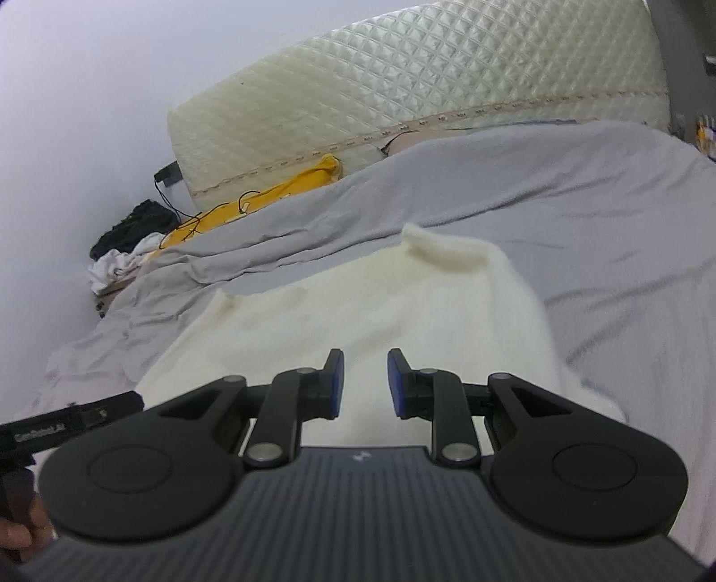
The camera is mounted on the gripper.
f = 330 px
I'd like the distance from the camera to the spot at pixel [85, 291]. In centimetres, please. Answer in a sentence. -> The estimated depth of the spot at pixel [85, 291] from the camera is 104.5 cm.
What's the z-distance of the spot at pixel [240, 268] from the camera (centimetres)? Answer in a sentence. -> The spot at pixel [240, 268] has a depth from the camera of 74.7 cm.
distance the spot at pixel [383, 17] and the spot at pixel [139, 429]
In centimetres, please. Answer in a sentence. -> The actual distance between the spot at pixel [383, 17] and the spot at pixel [139, 429] is close to 108.5 cm.
How much farther than the spot at pixel [94, 372] is the spot at pixel [337, 121] from the camera (centimetres)? Answer in a sentence. -> The extra depth of the spot at pixel [337, 121] over the spot at pixel [94, 372] is 42.8 cm.
